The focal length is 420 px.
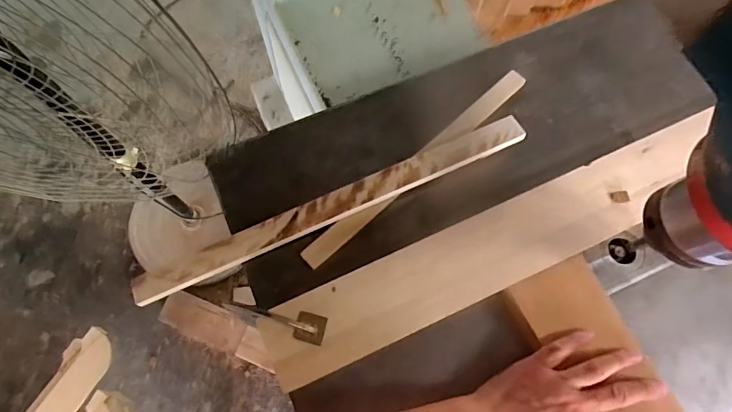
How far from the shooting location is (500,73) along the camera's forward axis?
556mm

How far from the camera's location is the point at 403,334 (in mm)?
441

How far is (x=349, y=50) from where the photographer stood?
2.818 ft

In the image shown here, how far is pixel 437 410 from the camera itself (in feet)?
1.26

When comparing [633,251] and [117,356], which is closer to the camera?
[633,251]

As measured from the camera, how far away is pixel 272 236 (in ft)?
1.52

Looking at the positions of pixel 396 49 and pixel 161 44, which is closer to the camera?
pixel 396 49

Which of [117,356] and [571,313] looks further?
[117,356]

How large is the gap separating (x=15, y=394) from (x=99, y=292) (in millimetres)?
382

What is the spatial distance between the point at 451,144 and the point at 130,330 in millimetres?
1259

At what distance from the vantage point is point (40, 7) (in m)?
1.30

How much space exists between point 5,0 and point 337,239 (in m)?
1.38

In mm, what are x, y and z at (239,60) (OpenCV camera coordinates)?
(-515, -588, 1676)

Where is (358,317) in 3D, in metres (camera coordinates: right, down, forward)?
(-0.009, 0.115, 0.436)

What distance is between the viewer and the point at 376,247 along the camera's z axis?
49.6cm

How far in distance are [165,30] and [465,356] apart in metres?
1.77

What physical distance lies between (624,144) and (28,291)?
1733 millimetres

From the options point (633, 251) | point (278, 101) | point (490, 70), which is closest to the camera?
point (633, 251)

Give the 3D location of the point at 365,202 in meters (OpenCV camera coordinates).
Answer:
(-0.002, -0.003, 0.475)

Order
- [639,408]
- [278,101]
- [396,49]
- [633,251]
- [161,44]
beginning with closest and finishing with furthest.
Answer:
1. [639,408]
2. [633,251]
3. [396,49]
4. [278,101]
5. [161,44]

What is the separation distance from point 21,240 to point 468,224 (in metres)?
1.62

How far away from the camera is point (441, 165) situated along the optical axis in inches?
19.41

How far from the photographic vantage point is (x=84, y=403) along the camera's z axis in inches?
40.35
